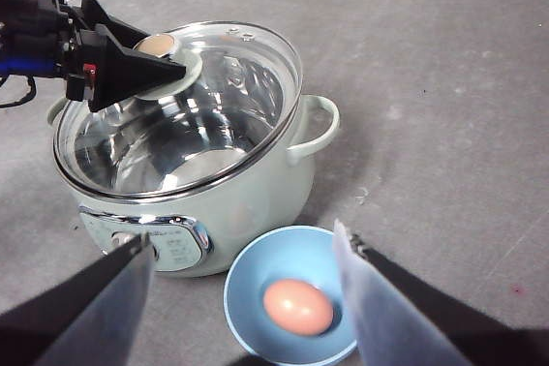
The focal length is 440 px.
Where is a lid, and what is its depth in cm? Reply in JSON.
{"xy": [210, 112], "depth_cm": 52.0}
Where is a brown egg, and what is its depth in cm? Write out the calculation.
Location: (298, 307)
Endpoints: (265, 290), (331, 323)
Size in the image = √((331 − 265)² + (323 − 290)²) = 74 px
Physical size ≈ 6.0 cm
Depth = focal length × physical size / size in the image = 440 × 6.0 / 74 = 35.7 cm
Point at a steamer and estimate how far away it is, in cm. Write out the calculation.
Location: (288, 180)
Endpoints: (85, 227), (301, 70)
Size in the image = √((301 − 85)² + (227 − 70)²) = 267 px
Physical size ≈ 23.8 cm
Depth = focal length × physical size / size in the image = 440 × 23.8 / 267 = 39.2 cm
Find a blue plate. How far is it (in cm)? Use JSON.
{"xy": [245, 276], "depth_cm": 37.9}
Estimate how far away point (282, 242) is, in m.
0.39
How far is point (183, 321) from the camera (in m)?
0.40
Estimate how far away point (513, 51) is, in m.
0.58
